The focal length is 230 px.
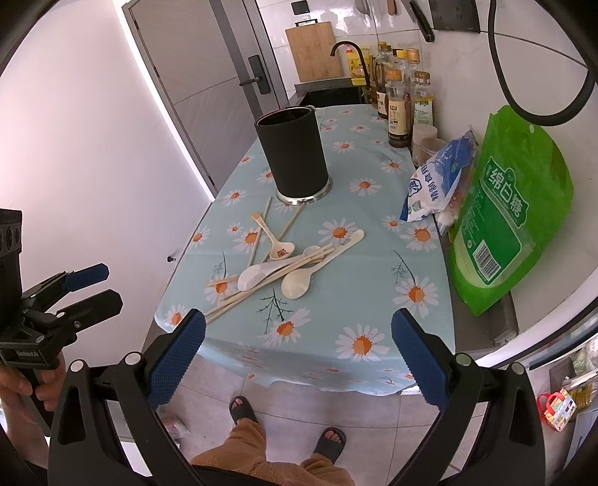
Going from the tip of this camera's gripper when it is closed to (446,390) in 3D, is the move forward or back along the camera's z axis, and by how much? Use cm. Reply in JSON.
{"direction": "back", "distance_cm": 7.7}

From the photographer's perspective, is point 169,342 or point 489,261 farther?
point 489,261

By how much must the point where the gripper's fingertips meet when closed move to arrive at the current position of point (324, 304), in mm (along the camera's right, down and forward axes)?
(37, 38, 169)

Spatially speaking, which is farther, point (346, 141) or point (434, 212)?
point (346, 141)

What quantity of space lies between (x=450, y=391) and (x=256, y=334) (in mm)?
269

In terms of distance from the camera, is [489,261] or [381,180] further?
[381,180]

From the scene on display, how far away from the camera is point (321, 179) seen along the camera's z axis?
42.5cm

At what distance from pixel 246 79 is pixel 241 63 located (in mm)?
118

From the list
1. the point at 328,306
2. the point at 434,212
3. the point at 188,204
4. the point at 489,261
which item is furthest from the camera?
the point at 188,204

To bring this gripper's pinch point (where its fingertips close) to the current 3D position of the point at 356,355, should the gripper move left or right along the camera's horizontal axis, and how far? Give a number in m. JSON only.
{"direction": "right", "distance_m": 0.069}

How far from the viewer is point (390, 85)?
39.2 cm

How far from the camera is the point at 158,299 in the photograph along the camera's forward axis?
1509 millimetres

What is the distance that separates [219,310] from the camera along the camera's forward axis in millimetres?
329

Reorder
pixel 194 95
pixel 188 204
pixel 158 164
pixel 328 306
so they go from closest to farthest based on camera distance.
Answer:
pixel 328 306, pixel 194 95, pixel 158 164, pixel 188 204

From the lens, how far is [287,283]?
1.053 feet

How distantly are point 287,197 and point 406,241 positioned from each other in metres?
0.24

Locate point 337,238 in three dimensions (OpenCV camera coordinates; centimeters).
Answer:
(6.6, -1.5, 36.3)

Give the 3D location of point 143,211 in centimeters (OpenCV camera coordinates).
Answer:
(-108.7, -25.8, 135.3)

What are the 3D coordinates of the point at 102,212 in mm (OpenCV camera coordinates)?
(-1201, -223, 1027)

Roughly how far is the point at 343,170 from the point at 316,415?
1049mm

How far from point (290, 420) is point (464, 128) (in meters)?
1.25

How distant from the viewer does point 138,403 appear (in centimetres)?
4.3

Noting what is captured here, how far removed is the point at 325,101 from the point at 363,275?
1.18 meters

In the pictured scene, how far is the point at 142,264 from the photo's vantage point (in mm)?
1370

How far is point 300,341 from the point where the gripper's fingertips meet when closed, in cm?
16.4

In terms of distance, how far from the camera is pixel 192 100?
127.9 centimetres

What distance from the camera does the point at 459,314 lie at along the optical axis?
0.765ft
